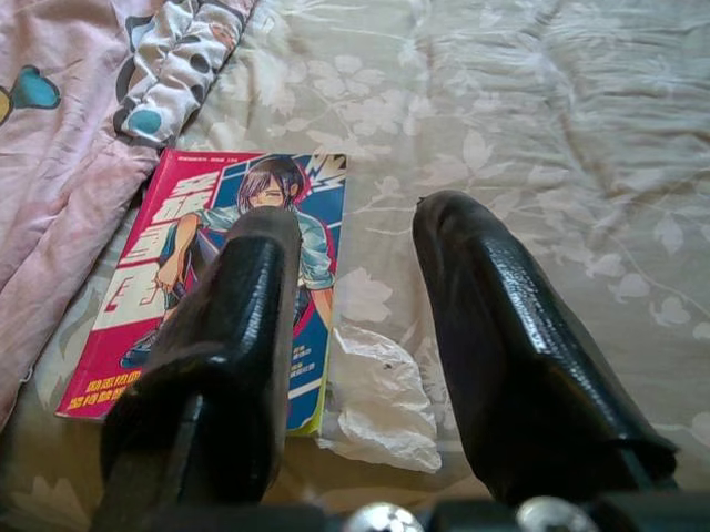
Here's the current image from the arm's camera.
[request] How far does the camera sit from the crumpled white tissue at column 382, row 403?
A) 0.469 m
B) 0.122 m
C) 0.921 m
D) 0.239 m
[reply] D
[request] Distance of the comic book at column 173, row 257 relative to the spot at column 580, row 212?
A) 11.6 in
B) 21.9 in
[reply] A
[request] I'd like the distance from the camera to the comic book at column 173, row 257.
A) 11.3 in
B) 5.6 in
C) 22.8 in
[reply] A
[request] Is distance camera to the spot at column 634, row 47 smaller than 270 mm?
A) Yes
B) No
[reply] B
